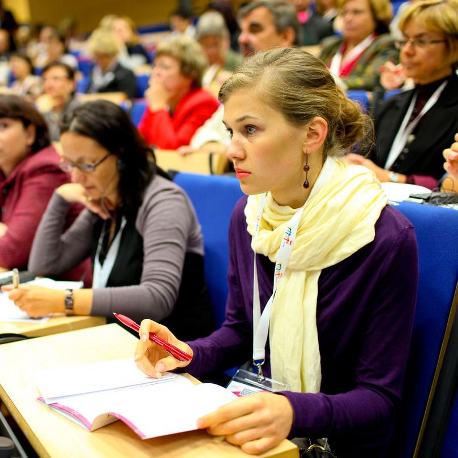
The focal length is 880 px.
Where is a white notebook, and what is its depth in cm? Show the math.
Pixel: (130, 398)
Opposite edges: (40, 390), (233, 399)
Span in the image = √((233 − 40)² + (399 − 390)²) = 193 px
Actual span ≈ 26.6 cm
Distance = focal length × actual span / span in the image = 880 × 26.6 / 193 = 121.3 cm
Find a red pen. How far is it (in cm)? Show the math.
Pixel: (155, 339)
Opposite edges: (114, 313), (189, 360)
Span in the image = √((189 − 114)² + (360 − 313)²) = 89 px
Actual span ≈ 12.8 cm
Distance = focal length × actual span / span in the image = 880 × 12.8 / 89 = 126.6 cm
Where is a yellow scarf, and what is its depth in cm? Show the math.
Pixel: (312, 253)
Opposite edges: (278, 379), (340, 161)
Span in the image = √((340 − 278)² + (379 − 161)²) = 227 px
Actual span ≈ 34.4 cm
Distance = focal length × actual span / span in the image = 880 × 34.4 / 227 = 133.4 cm
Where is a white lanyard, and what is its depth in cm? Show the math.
Pixel: (279, 270)
Opposite edges: (258, 375), (329, 157)
Span in the image = √((329 − 258)² + (375 − 157)²) = 229 px
Actual span ≈ 35.4 cm
Distance = focal length × actual span / span in the image = 880 × 35.4 / 229 = 136.0 cm
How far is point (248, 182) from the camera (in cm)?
132.4
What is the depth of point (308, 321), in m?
1.34
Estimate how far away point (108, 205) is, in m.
1.90
